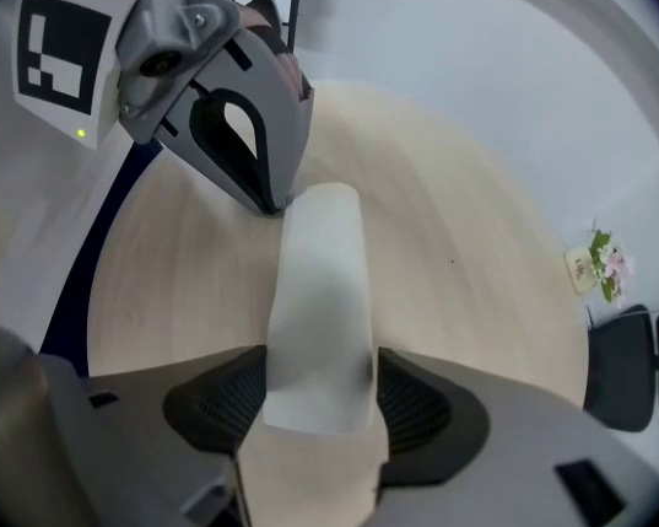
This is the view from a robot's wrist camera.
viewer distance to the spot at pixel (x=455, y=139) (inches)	13.0
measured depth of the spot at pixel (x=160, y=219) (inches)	5.0
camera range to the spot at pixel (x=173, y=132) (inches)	2.8
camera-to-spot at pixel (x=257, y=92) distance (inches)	2.5
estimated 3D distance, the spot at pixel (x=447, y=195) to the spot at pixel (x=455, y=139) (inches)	10.1
